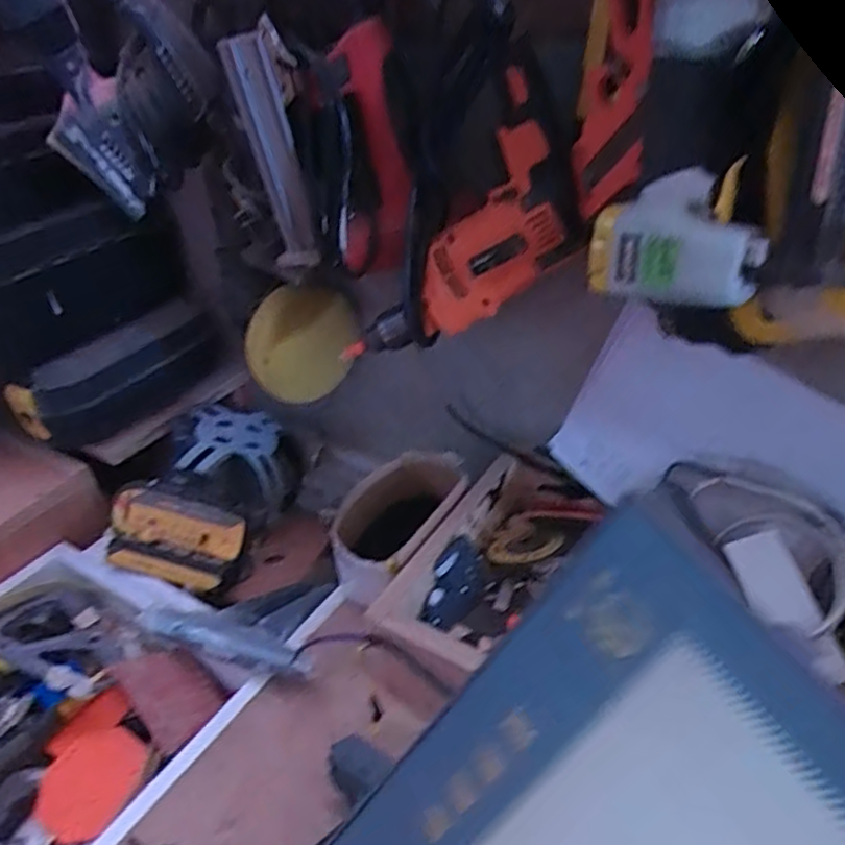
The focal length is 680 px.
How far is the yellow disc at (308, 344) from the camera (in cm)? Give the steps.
Endpoints: (302, 284), (302, 405)
Actual size ≈ 14.5 cm
Size in the image = 405 - 284 = 121 px
Depth = focal length × actual size / size in the image = 680 × 14.5 / 121 = 81.5 cm
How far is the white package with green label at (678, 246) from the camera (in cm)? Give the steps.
Endpoints: (589, 245), (769, 245)
Actual size ≈ 12.5 cm
Size in the image = 769 - 589 = 180 px
Depth = focal length × actual size / size in the image = 680 × 12.5 / 180 = 47.2 cm
